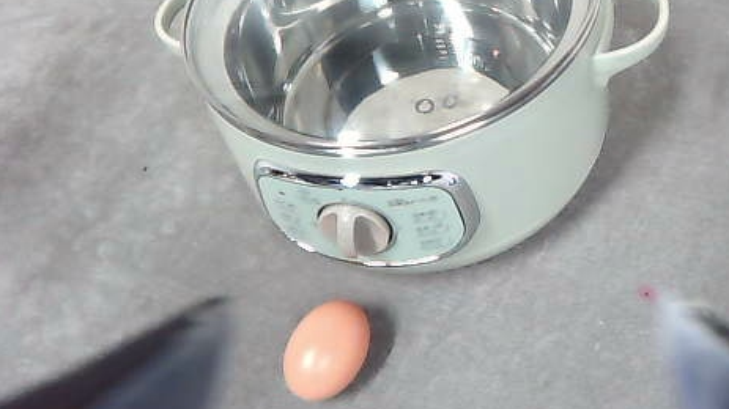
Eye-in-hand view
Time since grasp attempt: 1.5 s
Work out how far the gripper fingertips are from the pot at (419,172). I need it in metres. Digits only.
0.214
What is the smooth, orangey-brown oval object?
It is an egg.
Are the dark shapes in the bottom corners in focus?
No, they're blurry.
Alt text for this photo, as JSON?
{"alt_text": "A brown egg on a grey surface in front of a pale green electric cooking pot with a control dial."}
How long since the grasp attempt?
It has been 1.5 seconds since the grasp attempt.
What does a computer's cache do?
A cache keeps frequently used data close at hand so it can be accessed faster.
Which horizontal and vertical shift centers the end effector on the egg at (326,350) (metres)? Digits only. Use signs: + is right and up.
[-0.073, -0.155]
